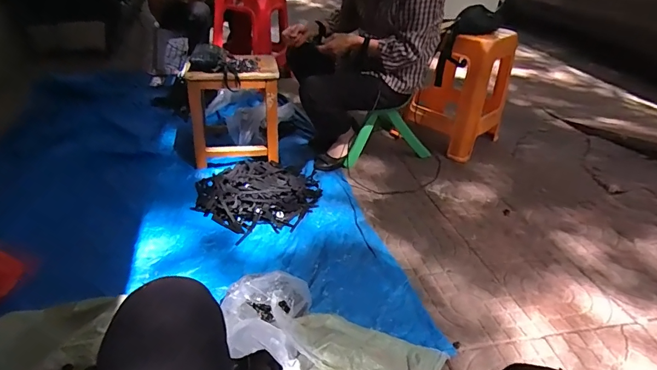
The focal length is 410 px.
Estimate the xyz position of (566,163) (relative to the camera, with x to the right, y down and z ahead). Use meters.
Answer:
(0.915, -0.081, 1.680)

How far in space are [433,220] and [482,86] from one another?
22.19 inches

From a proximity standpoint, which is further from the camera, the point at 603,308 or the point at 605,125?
the point at 605,125

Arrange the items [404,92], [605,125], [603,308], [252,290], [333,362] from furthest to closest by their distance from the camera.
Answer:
[605,125], [404,92], [603,308], [252,290], [333,362]

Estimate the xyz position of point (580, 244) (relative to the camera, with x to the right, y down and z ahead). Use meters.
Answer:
(0.731, 0.176, 1.266)

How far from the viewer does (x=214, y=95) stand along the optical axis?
71.87 inches

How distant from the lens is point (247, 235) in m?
1.262

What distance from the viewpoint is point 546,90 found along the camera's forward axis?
7.777 ft

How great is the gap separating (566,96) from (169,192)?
2078 mm

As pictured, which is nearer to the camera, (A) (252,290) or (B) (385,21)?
(A) (252,290)

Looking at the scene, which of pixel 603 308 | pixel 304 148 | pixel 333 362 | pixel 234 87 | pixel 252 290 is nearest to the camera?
pixel 333 362

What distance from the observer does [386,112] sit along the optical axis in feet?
4.979

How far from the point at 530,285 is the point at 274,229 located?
72.4cm

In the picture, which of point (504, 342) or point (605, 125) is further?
point (605, 125)

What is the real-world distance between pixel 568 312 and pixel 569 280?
0.395 feet

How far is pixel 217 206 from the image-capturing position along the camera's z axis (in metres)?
1.317

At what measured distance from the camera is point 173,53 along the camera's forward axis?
2337 mm

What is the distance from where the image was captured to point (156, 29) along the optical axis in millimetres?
2172

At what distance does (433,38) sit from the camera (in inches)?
56.78

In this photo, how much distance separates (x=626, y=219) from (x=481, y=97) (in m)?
0.615

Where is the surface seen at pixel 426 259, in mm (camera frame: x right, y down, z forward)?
(281, 216, 1217)

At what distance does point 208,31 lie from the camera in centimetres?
203.1

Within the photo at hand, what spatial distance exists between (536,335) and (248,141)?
3.685ft
